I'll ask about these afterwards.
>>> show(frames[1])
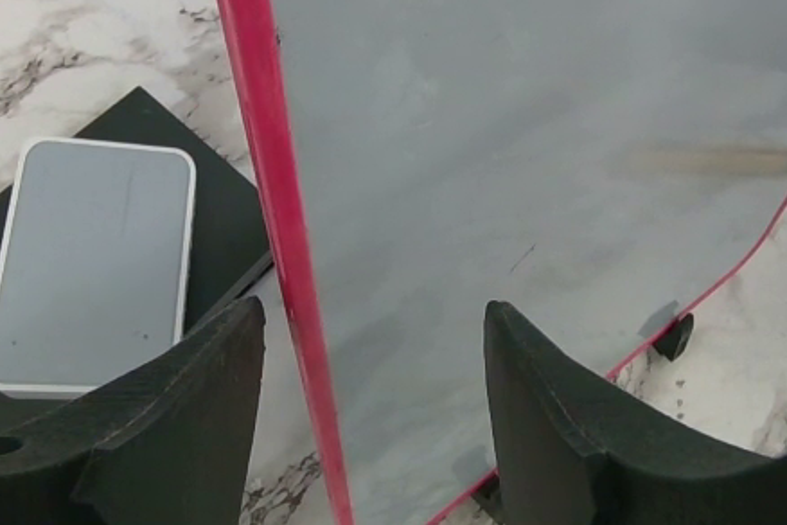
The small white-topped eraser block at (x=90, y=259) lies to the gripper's left.
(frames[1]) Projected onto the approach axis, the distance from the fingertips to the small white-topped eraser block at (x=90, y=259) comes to 8.4 cm.
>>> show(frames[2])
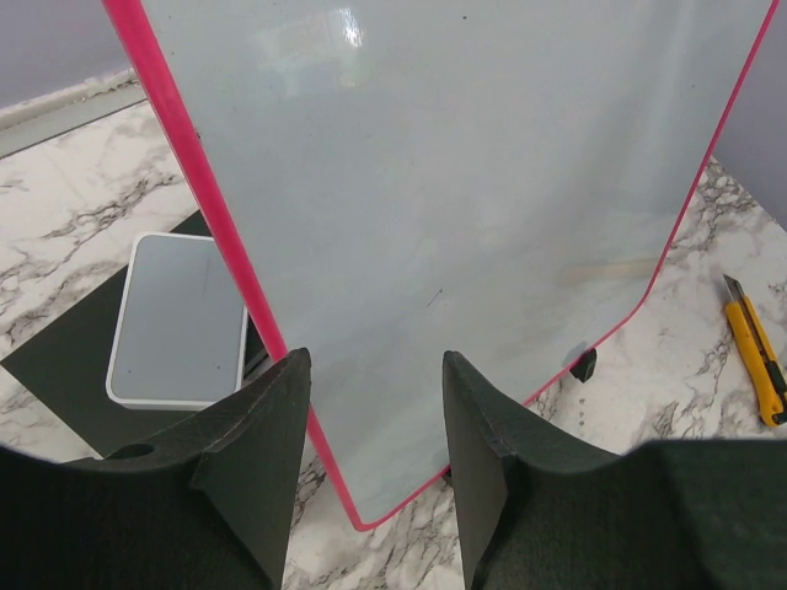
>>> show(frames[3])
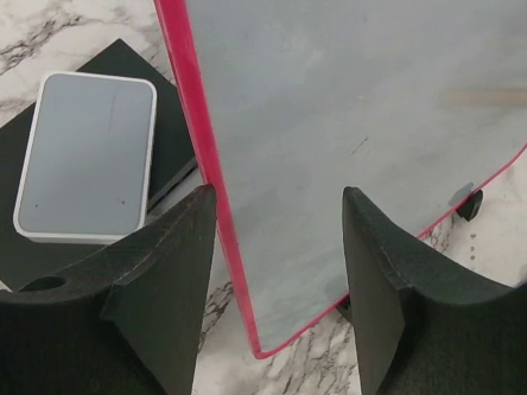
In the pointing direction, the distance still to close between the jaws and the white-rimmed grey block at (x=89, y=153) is 8.9 cm.
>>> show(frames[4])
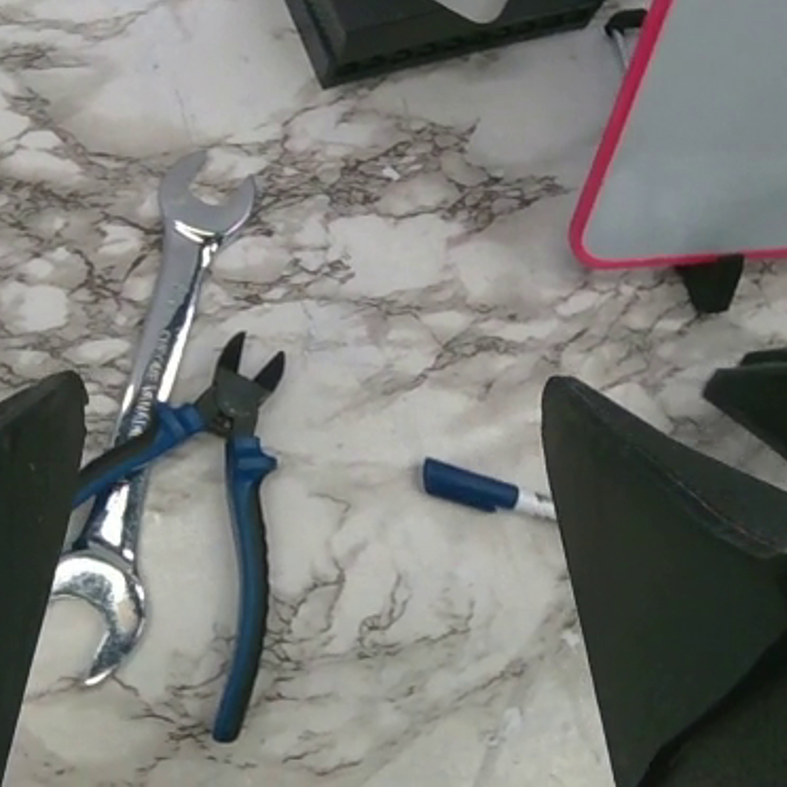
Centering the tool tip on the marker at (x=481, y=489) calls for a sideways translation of 6.2 cm to the right.
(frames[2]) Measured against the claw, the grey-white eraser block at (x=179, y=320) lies left.
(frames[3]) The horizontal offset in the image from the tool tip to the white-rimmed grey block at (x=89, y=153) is 11.8 cm to the left.
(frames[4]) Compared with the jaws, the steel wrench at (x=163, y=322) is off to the left.
